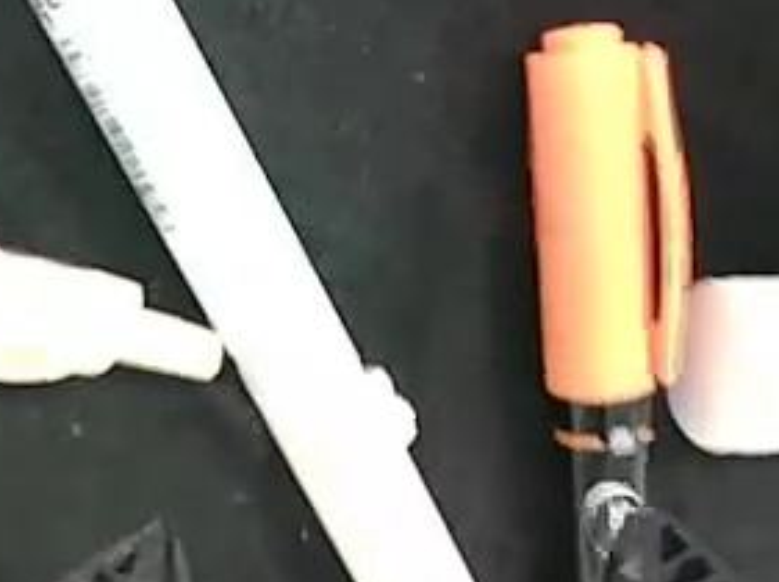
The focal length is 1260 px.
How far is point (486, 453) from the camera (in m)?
0.16
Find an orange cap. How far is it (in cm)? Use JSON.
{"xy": [605, 142], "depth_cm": 13.7}
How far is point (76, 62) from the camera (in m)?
0.12
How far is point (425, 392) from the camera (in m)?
0.15
